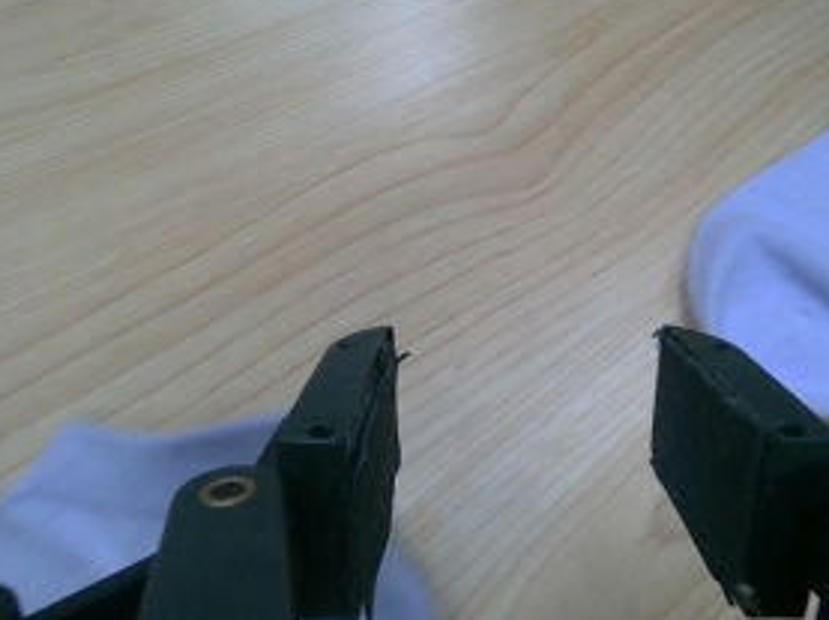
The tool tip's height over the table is 41 mm.
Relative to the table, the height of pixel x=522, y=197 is 0 mm.
